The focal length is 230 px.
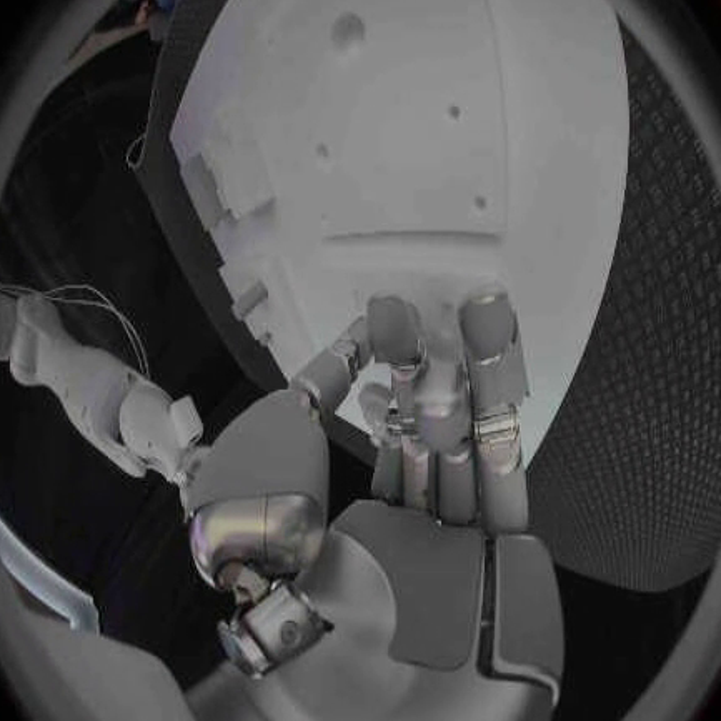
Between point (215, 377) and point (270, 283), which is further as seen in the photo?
point (215, 377)

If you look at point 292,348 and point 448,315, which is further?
point 292,348

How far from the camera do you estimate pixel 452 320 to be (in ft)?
0.38

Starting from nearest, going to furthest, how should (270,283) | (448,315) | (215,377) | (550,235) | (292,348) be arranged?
(550,235)
(448,315)
(270,283)
(292,348)
(215,377)

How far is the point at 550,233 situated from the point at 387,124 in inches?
3.16

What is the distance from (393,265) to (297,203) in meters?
0.08

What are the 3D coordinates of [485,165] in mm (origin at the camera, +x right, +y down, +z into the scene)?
(48, -62, 68)

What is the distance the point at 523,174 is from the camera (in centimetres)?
6.5

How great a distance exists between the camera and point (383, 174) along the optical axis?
9.5 cm

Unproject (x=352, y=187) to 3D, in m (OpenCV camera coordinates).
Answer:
(-0.005, -0.074, 0.108)

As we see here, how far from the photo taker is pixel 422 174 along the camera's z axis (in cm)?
8.5

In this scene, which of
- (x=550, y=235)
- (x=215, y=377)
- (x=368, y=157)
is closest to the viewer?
(x=550, y=235)

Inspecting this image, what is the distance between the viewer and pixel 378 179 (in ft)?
0.32

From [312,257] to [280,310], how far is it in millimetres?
77

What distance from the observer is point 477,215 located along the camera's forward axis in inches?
3.21

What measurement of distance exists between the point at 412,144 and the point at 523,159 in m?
0.05

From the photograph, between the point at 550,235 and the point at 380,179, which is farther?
the point at 380,179

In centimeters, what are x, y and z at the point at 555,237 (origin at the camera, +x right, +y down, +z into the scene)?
(8.2, -4.3, 7.0)

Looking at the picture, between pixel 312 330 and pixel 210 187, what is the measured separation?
15.7 centimetres

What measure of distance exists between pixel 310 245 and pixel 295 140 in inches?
2.49

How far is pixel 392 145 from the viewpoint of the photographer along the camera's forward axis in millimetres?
84

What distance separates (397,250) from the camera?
12.5 centimetres

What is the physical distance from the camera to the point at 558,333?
0.294ft
